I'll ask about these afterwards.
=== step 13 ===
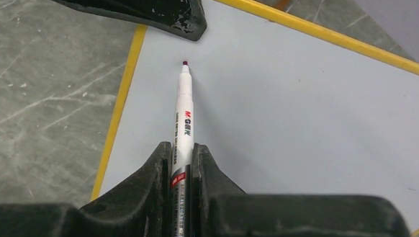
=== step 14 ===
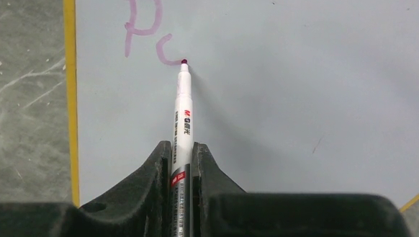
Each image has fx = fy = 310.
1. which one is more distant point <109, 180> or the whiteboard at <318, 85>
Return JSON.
{"value": "point <109, 180>"}
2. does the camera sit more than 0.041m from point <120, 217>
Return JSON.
{"value": true}
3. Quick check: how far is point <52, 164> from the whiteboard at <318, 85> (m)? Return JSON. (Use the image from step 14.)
{"value_m": 0.27}
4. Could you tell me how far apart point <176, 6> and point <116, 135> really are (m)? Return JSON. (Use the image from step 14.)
{"value_m": 0.11}
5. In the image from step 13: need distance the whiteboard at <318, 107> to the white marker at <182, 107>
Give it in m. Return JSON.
{"value_m": 0.11}
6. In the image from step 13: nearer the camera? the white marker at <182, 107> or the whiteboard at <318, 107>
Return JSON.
{"value": "white marker"}
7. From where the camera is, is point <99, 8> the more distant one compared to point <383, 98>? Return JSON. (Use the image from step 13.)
{"value": false}
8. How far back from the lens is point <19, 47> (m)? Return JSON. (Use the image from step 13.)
{"value_m": 0.36}
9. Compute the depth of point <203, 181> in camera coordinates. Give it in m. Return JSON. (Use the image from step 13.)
{"value_m": 0.10}
